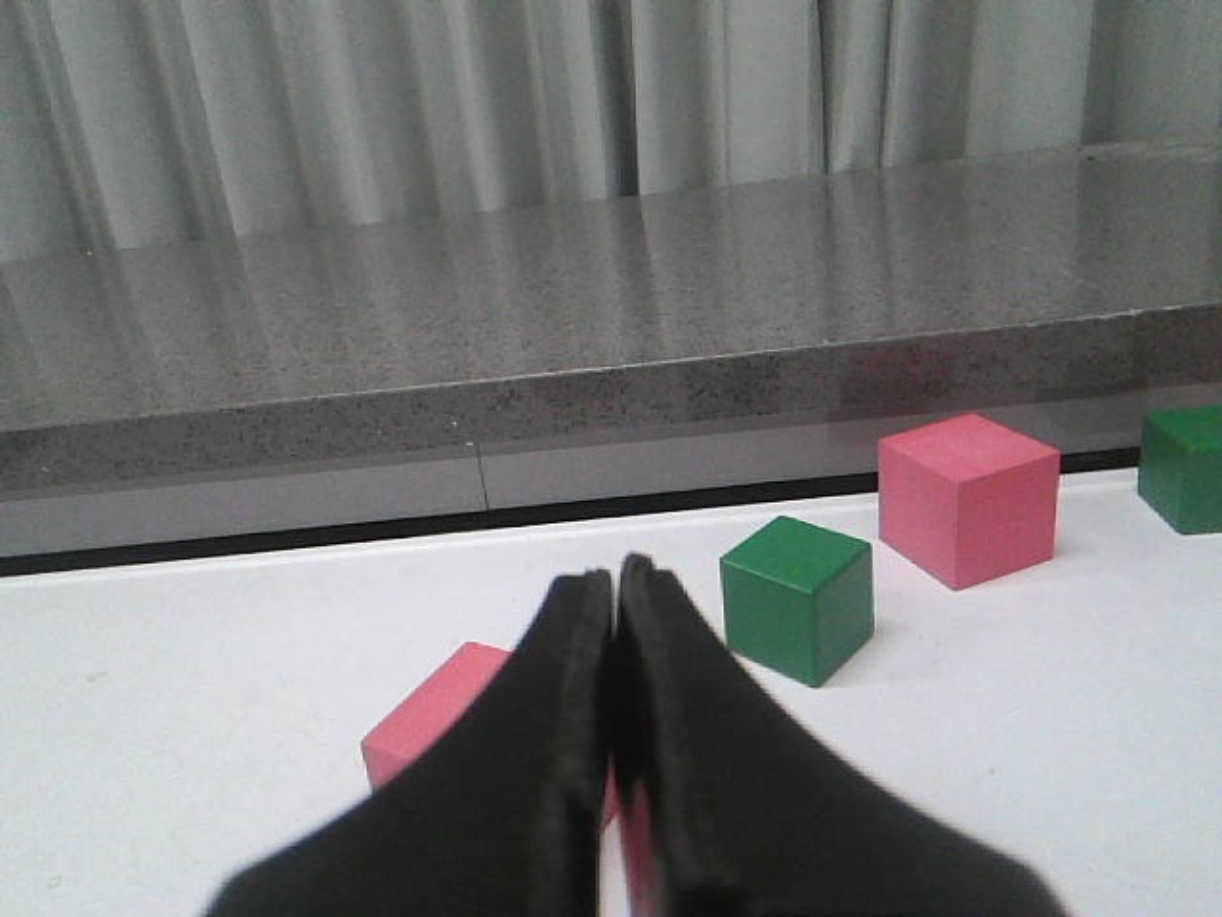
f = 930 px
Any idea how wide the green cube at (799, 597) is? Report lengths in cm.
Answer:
approximately 6.6cm
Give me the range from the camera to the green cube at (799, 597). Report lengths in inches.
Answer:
approximately 15.4in
